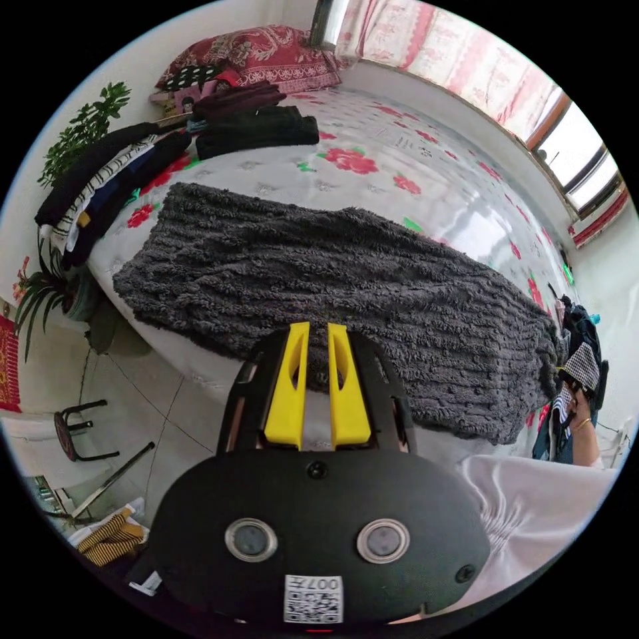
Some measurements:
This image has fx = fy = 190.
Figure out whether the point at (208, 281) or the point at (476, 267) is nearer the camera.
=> point at (208, 281)
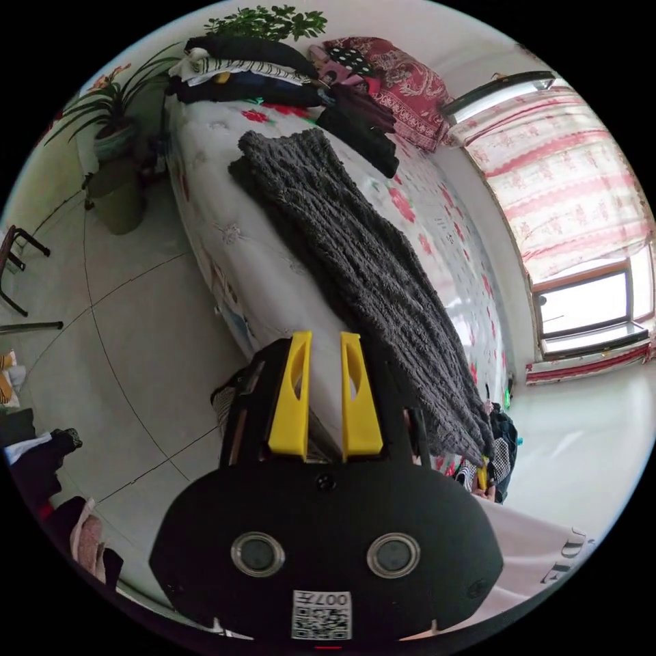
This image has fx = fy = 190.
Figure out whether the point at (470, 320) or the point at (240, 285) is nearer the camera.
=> point at (240, 285)
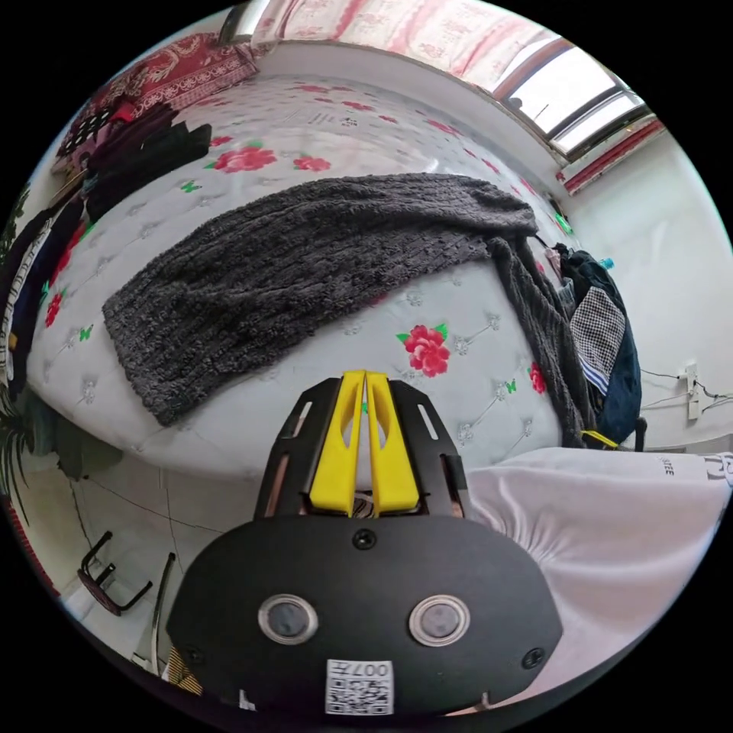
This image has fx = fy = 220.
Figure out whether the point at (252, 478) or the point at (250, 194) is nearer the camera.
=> point at (252, 478)
